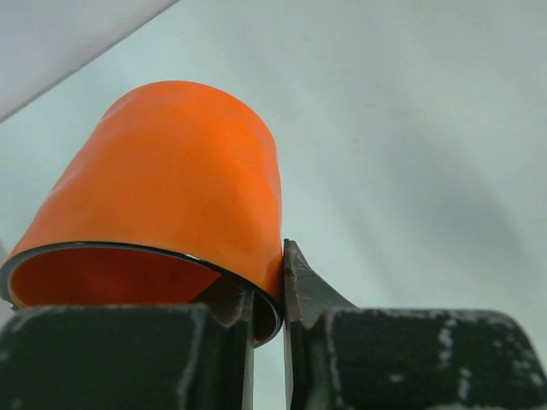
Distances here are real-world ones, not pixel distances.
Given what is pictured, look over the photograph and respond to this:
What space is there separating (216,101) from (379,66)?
1.095 feet

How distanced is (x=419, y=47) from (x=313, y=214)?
0.24 m

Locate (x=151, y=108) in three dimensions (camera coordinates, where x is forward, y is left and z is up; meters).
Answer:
(0.117, 0.044, 0.035)

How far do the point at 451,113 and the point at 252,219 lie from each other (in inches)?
14.77

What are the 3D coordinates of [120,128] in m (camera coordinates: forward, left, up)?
(0.111, 0.052, 0.027)

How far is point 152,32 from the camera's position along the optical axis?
425 millimetres

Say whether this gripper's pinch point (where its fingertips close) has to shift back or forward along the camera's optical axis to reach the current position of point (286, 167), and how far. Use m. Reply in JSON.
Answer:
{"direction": "forward", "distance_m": 0.263}

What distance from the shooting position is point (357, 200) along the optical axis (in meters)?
0.41

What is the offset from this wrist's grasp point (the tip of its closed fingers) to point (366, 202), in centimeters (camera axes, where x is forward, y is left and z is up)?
(25.5, -11.1, 2.4)

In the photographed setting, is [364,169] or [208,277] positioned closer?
[208,277]

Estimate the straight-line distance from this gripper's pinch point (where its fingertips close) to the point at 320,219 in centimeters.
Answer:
26.7

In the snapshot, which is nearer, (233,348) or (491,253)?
(233,348)

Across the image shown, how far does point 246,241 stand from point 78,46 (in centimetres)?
46.4

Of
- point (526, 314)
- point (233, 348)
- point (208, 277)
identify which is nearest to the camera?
point (233, 348)

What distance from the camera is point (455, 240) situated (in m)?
0.40

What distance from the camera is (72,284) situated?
124 mm

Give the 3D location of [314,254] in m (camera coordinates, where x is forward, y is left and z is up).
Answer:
(0.412, -0.046, -0.058)

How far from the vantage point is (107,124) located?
118 mm

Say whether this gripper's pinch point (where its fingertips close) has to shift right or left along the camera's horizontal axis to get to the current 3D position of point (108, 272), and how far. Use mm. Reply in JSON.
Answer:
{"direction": "left", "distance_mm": 67}

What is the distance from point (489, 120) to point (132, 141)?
418mm

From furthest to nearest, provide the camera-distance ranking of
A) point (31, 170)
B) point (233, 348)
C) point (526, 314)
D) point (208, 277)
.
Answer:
1. point (31, 170)
2. point (526, 314)
3. point (208, 277)
4. point (233, 348)

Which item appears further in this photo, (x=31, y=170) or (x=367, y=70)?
(x=31, y=170)

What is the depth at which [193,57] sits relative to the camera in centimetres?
42.1

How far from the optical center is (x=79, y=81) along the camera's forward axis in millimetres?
435

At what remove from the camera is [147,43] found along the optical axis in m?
0.43

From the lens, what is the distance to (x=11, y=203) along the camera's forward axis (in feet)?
1.47

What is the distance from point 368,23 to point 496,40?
148 mm
